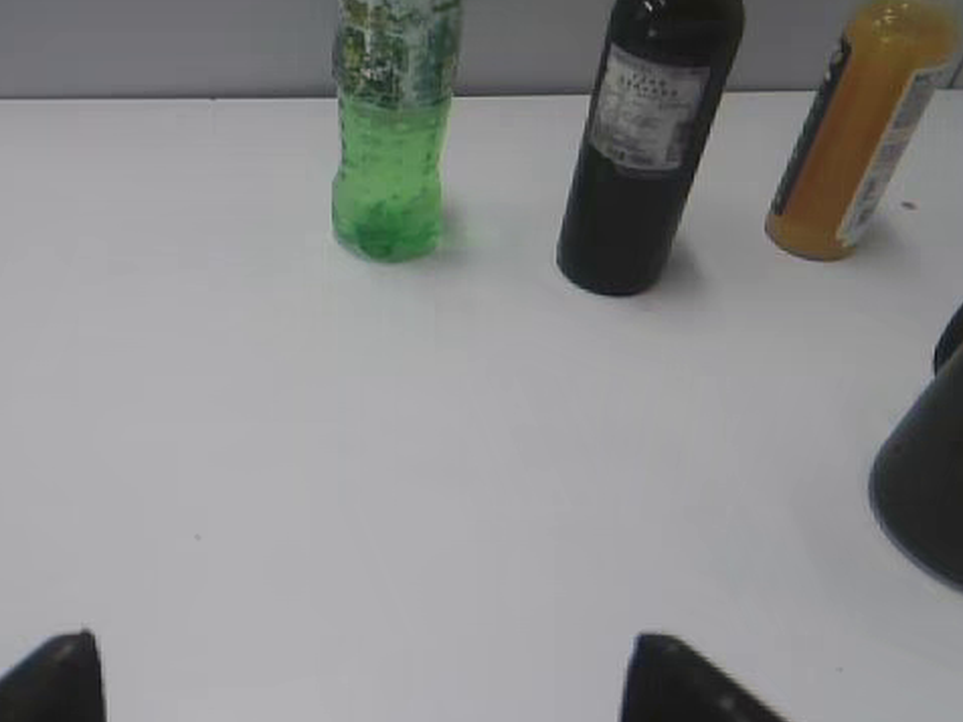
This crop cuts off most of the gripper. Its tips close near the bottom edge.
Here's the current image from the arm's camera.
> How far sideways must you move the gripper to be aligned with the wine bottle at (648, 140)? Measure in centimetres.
13.2cm right
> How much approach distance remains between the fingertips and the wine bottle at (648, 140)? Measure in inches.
Approximately 14.4in
